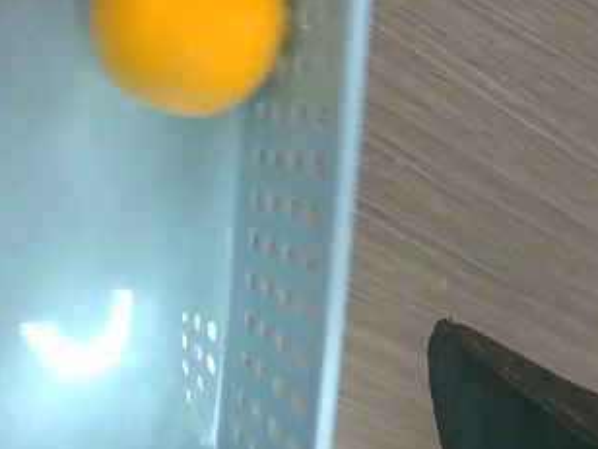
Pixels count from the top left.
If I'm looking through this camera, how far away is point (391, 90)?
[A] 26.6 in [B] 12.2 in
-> B
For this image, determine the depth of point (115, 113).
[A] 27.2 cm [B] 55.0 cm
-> A
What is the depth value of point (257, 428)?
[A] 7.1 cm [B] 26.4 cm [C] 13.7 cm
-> B
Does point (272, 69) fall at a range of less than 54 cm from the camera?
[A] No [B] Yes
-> B
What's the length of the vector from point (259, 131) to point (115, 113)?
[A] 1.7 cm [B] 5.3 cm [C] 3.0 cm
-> B
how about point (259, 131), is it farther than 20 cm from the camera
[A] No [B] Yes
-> B
